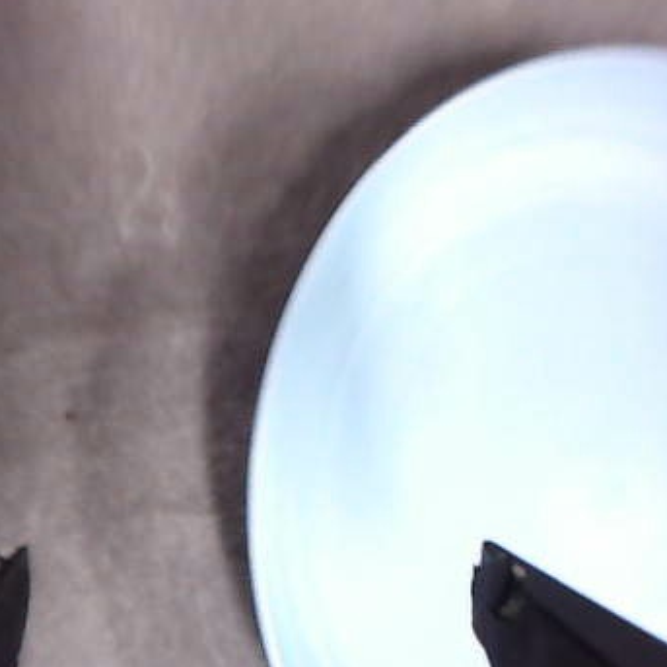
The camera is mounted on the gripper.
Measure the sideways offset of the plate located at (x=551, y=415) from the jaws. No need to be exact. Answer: 3 inches to the right
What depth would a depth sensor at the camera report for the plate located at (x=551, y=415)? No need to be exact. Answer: 8 inches
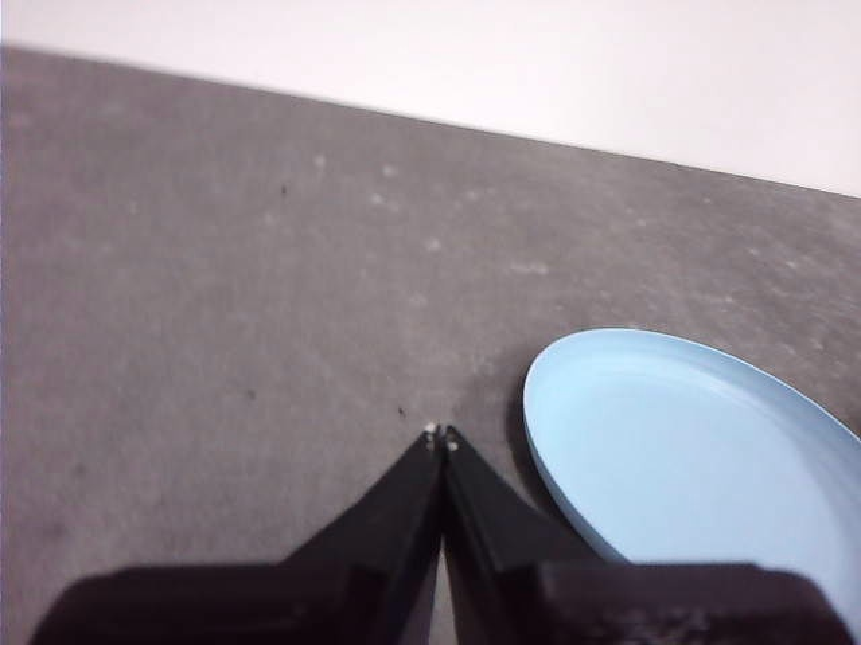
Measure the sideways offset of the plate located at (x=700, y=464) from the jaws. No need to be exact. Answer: 5 inches to the right
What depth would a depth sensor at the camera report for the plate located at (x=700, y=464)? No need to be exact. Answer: 13 inches
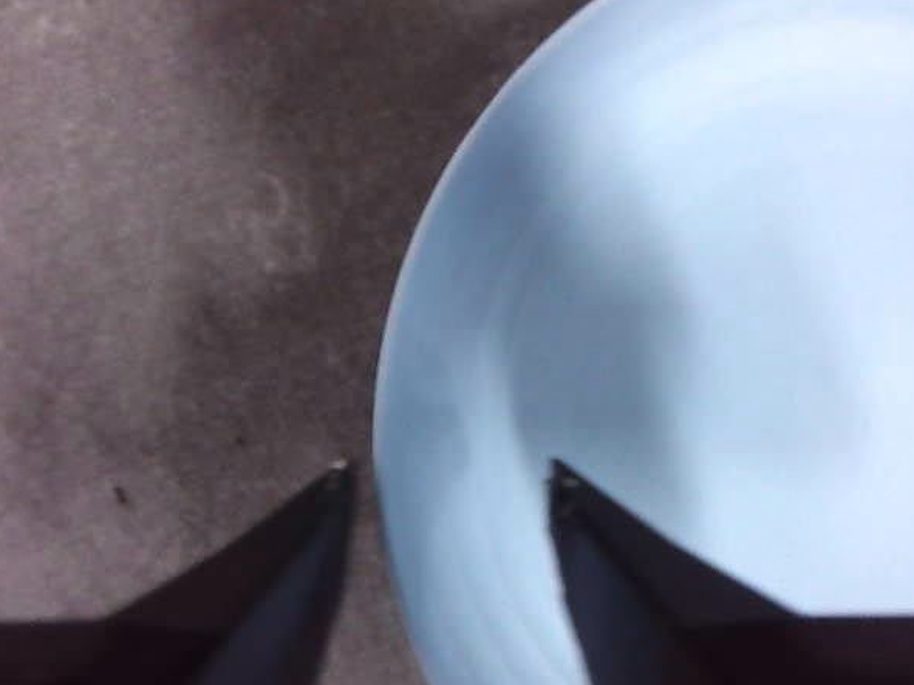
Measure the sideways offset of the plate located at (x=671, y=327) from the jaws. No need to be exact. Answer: 2 inches to the right
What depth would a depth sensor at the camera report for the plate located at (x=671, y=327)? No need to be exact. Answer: 6 inches
